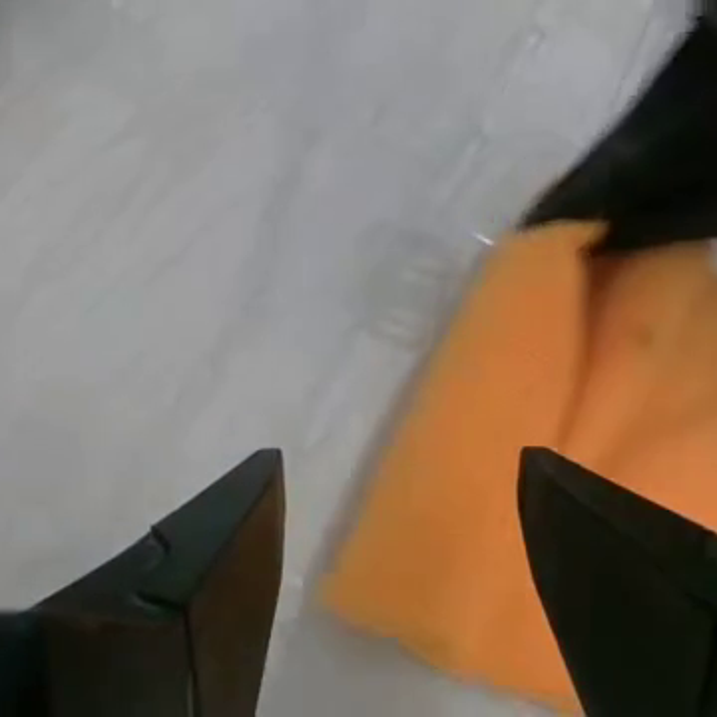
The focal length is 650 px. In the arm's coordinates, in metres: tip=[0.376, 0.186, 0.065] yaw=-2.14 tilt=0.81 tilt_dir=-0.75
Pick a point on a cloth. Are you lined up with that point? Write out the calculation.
Cloth: at (610, 361)
Where the gripper would land if it went straight down: (328, 538)
Error right in the image ≈ 0.091 m
Error up in the image ≈ 0.058 m
Image right, in the arm's axes = (cos(yaw), sin(yaw)) = (cos(-2.14), sin(-2.14)) = (-0.539, -0.842)
Image up, in the arm's axes = (-sin(yaw), cos(yaw)) = (0.842, -0.539)
Move = error right × image right + error up × image up = 0.091 × (-0.539, -0.842) + 0.058 × (0.842, -0.539) = (0.000, -0.108) m
Target = tip + move = (0.376, 0.186) + (0.000, -0.108) = (0.376, 0.078) m
Length of the move = √(0.000² + (-0.108)²) = 0.108 m
Lined up (within 0.02 m)? 0.108 ≥ 0.02, so no
